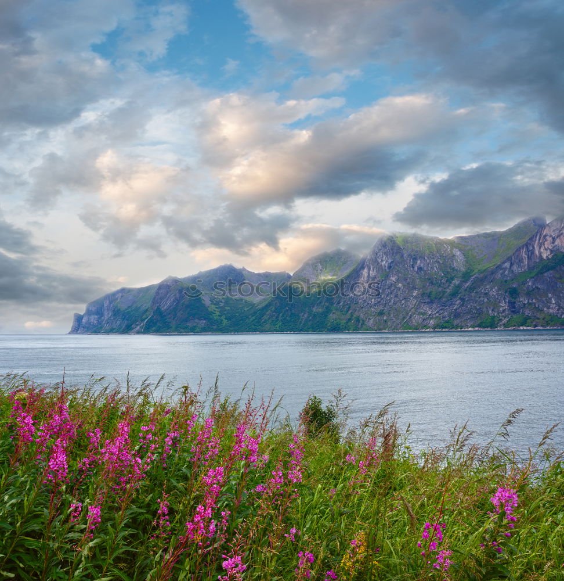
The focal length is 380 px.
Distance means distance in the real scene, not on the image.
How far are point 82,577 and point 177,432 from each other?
243 centimetres

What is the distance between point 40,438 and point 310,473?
5.08 meters

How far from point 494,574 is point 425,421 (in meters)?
48.7

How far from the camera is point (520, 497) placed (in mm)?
6371

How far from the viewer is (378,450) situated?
26.6 ft

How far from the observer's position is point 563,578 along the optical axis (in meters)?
5.31

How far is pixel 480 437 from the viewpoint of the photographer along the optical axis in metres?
40.2

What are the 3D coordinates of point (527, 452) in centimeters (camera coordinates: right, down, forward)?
(2200, 1455, 3375)

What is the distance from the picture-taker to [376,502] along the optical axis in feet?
20.4

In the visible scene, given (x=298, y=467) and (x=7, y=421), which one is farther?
(x=7, y=421)

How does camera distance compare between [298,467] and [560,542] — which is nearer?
[298,467]

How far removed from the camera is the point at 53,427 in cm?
517

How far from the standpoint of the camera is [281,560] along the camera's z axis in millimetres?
5160

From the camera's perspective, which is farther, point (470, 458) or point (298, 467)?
point (470, 458)

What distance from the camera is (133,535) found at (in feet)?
17.0

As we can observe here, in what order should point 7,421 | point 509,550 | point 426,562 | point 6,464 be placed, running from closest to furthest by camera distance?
point 426,562 < point 509,550 < point 6,464 < point 7,421

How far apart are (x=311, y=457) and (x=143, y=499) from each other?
5.41 meters

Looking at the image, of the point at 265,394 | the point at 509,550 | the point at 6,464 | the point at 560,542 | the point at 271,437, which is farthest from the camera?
the point at 265,394

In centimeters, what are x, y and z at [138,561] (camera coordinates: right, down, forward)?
(-166, 314, 436)

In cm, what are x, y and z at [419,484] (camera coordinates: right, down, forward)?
(300, 422, 820)

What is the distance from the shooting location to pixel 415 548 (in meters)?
5.63

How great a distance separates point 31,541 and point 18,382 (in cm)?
1365

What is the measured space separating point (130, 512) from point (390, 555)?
12.7 ft
